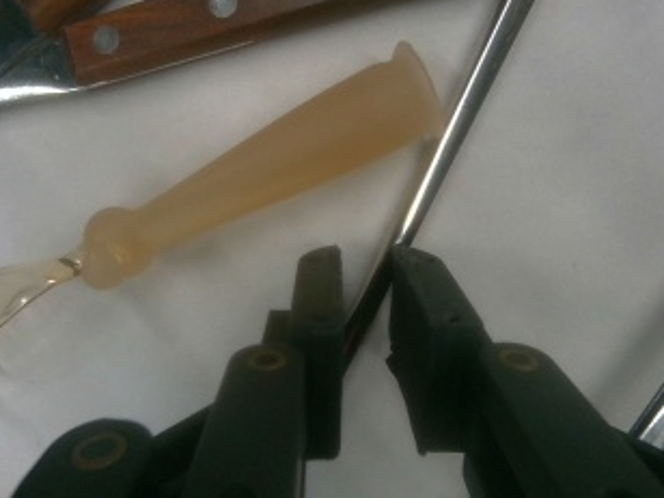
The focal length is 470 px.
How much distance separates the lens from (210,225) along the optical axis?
99mm

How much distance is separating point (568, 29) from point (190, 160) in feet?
0.30

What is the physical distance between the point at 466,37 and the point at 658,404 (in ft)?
0.32

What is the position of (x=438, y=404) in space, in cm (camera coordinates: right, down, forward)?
(1.6, 2.4, 7.1)

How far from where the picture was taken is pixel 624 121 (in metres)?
0.11

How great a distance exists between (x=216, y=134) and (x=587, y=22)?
0.291 ft

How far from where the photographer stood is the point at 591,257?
0.11m

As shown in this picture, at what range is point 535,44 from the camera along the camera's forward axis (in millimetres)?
107

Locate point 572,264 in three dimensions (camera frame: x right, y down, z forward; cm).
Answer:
(5.7, 0.4, 11.1)

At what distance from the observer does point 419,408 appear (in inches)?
2.94

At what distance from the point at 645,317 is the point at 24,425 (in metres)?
0.16

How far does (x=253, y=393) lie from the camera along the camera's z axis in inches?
2.41

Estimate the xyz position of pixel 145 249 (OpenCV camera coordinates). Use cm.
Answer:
(-3.9, 0.0, 9.8)

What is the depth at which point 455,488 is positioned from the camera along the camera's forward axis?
11.6 centimetres

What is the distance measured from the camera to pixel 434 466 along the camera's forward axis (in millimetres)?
116

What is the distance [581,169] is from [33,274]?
12.5cm

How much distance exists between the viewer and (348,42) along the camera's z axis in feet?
0.36

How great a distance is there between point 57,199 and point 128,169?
0.02 metres
